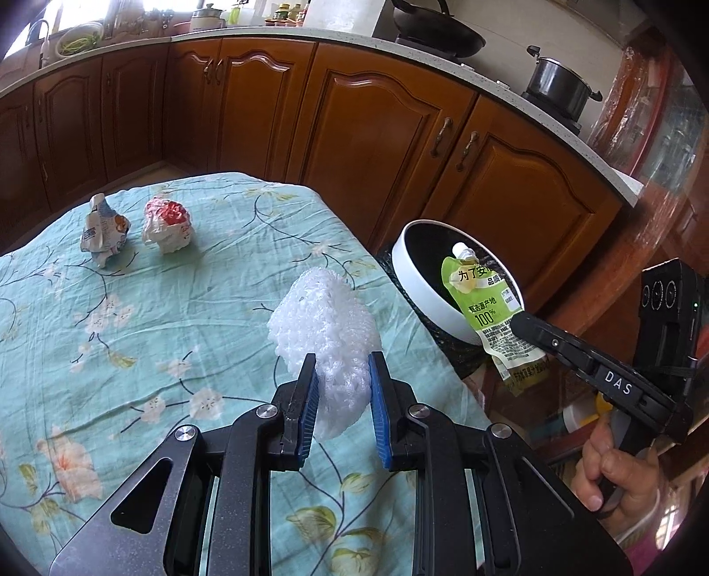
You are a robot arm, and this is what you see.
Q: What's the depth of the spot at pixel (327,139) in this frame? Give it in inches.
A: 27.7 in
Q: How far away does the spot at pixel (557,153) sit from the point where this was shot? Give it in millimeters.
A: 416 mm
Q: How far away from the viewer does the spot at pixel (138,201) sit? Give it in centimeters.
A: 36.3 cm
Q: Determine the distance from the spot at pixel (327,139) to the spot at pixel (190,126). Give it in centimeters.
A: 74.0 cm
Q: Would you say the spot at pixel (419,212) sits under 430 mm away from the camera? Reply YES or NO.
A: NO
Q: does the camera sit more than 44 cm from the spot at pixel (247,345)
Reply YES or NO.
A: NO
